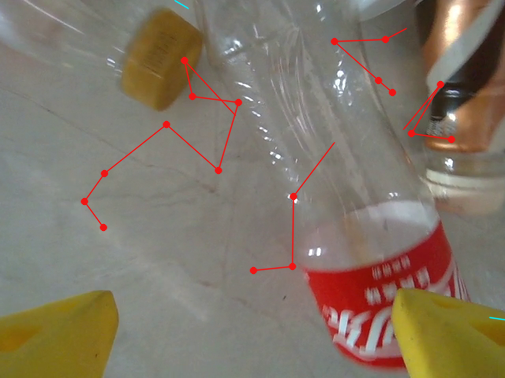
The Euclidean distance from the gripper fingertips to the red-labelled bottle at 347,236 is 5.0 centimetres.
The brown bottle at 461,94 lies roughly 11.6 centimetres from the fingertips.
